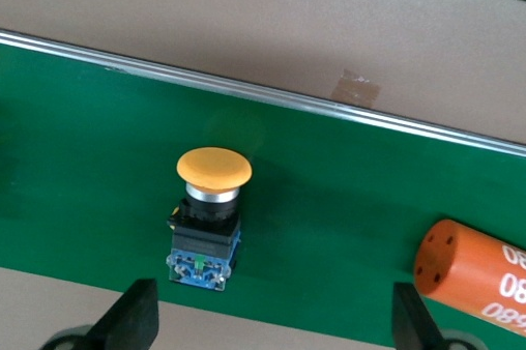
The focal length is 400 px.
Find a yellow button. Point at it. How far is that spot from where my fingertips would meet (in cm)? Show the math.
Where the fingertips would meet: at (278, 292), depth ~ 16.4 cm
Yellow button: at (213, 170), depth ~ 21.1 cm
Forward = object depth - fingertip depth = 21.1 - 16.4 = 4.7 cm
Right of the fingertips ~ -3.7 cm
Down from the fingertips ~ -4.7 cm
Distance = sqrt(forward**2 + right**2 + down**2) = sqrt(4.7**2 + (-3.7)**2 + (-4.7)**2) = 7.6 cm
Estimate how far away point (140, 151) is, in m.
0.229
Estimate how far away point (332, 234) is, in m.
0.240
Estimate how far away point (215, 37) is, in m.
0.275
